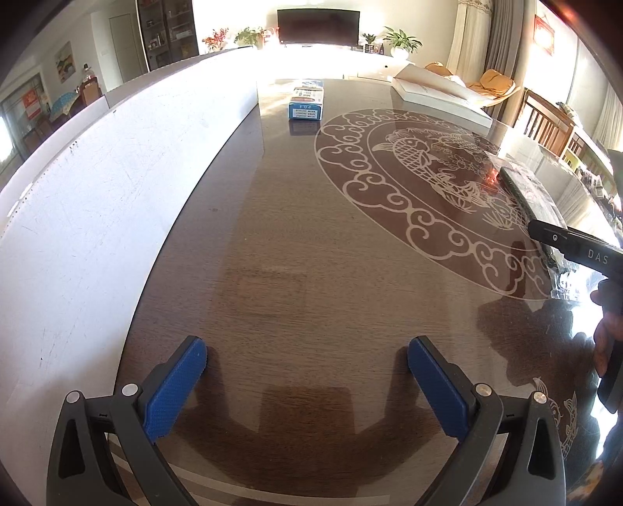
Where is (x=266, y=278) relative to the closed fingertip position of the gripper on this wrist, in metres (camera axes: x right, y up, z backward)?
(-0.022, 0.030, -0.001)

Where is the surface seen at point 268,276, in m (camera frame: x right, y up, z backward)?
(-0.021, -0.004, -0.132)

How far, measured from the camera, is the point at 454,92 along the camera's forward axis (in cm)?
33.3

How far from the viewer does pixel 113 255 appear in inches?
3.82

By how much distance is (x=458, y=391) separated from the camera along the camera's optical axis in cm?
6.1

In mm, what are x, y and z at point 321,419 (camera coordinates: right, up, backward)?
(7, -67, -92)

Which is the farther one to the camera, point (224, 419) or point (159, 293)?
point (159, 293)

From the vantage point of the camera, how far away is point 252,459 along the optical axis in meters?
0.08

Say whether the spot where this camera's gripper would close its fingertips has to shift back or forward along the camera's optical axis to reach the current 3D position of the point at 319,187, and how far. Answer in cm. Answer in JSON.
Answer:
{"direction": "forward", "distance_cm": 4.3}

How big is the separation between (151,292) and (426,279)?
0.555 ft

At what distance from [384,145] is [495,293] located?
0.18 m

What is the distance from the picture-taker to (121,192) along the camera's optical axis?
3.76 inches

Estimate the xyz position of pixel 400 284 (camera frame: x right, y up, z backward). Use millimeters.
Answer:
(54, -9, -128)

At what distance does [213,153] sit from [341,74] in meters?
2.81

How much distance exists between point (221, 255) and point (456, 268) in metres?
0.15

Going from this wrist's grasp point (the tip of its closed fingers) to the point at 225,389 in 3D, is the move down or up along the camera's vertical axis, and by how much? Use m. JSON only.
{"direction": "down", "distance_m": 0.022}

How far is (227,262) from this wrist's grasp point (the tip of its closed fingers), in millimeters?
61

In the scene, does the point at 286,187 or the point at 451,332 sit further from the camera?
the point at 286,187

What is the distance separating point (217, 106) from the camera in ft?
0.59

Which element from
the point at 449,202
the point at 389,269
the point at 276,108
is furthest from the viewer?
the point at 276,108

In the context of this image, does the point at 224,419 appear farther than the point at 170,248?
No

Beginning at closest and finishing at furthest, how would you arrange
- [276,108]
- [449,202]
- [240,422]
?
[240,422] < [449,202] < [276,108]

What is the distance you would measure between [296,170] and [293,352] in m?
0.14

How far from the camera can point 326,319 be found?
11.8cm

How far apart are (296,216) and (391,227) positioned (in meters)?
0.06

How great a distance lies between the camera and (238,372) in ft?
0.34

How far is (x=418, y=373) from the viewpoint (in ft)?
0.30
